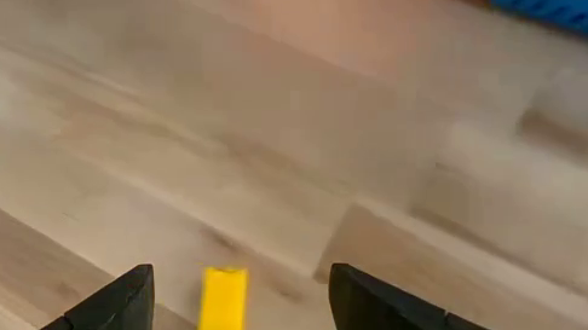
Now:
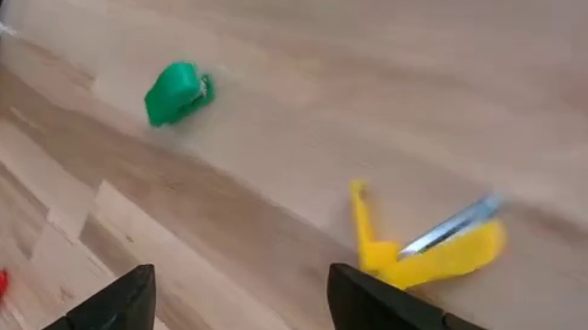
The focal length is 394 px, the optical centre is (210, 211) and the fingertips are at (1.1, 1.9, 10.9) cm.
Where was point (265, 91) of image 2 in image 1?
[18, 123]
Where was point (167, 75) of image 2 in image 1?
out of view
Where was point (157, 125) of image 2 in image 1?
out of view
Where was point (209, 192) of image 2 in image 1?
out of view
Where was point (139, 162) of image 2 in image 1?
out of view
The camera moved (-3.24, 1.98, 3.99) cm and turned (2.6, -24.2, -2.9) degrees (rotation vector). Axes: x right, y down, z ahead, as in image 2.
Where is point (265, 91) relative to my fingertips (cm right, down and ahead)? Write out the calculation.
In image 1: (18, 123)
Lens distortion: small
Without the rotation = (18, 123) rotated by (-2.6, 24.2, 2.9) degrees = (202, 145)
Shift in x = 202 - 265 = -63 px
Pixels from centre = 202 - 210 = -8 px
Depth = (focal length * move right - pixels from centre * move ahead) / shift = (394 * (-3.24) - (-8) * 3.99) / (-63) = (-1276.56 - (-31.92)) / (-63) = -1244.64 / (-63) = 19.8 cm
Right of the camera = (x - centre x) * depth / focal length = (265 - 210) * 19.8 / 394 = 2.8 cm
Down from the camera = (y - centre y) * depth / focal length = (91 - 211) * 19.8 / 394 = -6.0 cm
Offset = (right, down, depth) - fingertips = (2.8, -6.0, 19.8) - (1.1, 1.9, 10.9) = (1.7, -7.9, 8.9) cm
Between the fingers? no
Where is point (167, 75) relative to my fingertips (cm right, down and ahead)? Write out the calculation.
In image 1: out of view, so can't triangulate
Depth by eye ~ 19.9 cm
Right of the camera = (x - centre x) * depth / focal length = (167 - 210) * 19.9 / 394 = -2.2 cm
Down from the camera = (y - centre y) * depth / focal length = (75 - 211) * 19.9 / 394 = -6.9 cm
Offset = (right, down, depth) - fingertips = (-2.2, -6.9, 19.9) - (1.1, 1.9, 10.9) = (-3.3, -8.8, 9.0) cm
Between the fingers? no
